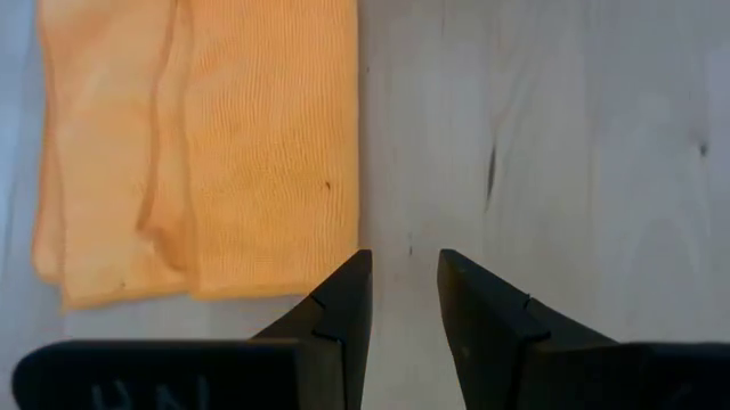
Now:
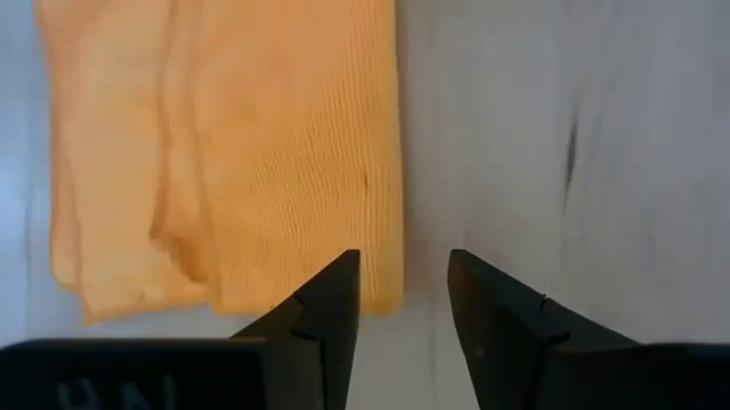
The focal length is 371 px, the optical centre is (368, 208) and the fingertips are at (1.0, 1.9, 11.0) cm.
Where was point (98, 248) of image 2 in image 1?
[83, 239]
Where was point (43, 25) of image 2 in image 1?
[44, 36]
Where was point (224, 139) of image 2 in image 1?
[209, 144]
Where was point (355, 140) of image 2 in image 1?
[319, 152]
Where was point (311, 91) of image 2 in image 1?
[286, 108]
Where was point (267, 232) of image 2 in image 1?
[243, 228]
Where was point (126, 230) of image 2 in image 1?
[112, 223]
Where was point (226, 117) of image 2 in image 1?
[213, 129]
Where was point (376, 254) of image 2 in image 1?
[335, 248]
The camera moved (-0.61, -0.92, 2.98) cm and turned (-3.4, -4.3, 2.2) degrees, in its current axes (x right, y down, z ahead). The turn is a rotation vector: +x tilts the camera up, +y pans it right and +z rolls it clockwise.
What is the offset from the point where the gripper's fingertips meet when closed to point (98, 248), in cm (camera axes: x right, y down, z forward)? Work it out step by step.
Same point in image 1: (83, 239)
Lens distortion: small
Corrected for the turn = (83, 239) rotated by (3.4, 4.3, -2.2) degrees = (127, 226)
Disparity in x = 127 − 98 = 29 px
Pixels from centre = 127 − 368 = -241 px
Depth = (focal length × move right − pixels from centre × move ahead) ÷ disparity = (371 × (-0.61) − (-241) × 2.98) ÷ 29 = (-226.31 − (-718.18)) ÷ 29 = 491.87 ÷ 29 = 17.0 cm
Right of the camera = (x − centre x) × depth ÷ focal length = (98 − 368) × 17.0 ÷ 371 = -12.4 cm
Down from the camera = (y − centre y) × depth ÷ focal length = (248 − 208) × 17.0 ÷ 371 = 1.8 cm
From the fingertips = (right, down, depth) − fingertips = (-12.4, 1.8, 17.0) − (1.0, 1.9, 11.0) = (-13.4, -0.1, 6.0) cm
Would the fingertips close on that exact spot? no
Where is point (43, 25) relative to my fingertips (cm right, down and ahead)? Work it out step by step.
Same point in image 1: (44, 36)
Lens distortion: small
Corrected for the turn = (44, 36) rotated by (3.4, 4.3, -2.2) degrees = (76, 32)
Disparity in x = 76 − 43 = 33 px
Pixels from centre = 76 − 368 = -292 px
Depth = (focal length × move right − pixels from centre × move ahead) ÷ disparity = (371 × (-0.61) − (-292) × 2.98) ÷ 33 = (-226.31 − (-870.16)) ÷ 33 = 643.85 ÷ 33 = 19.5 cm
Right of the camera ≈ -17.3 cm
Down from the camera ≈ -9.8 cm
From the fingertips = (right, down, depth) − fingertips = (-17.3, -9.8, 19.5) − (1.0, 1.9, 11.0) = (-18.3, -11.7, 8.5) cm
Would the fingertips close on that exact spot? no
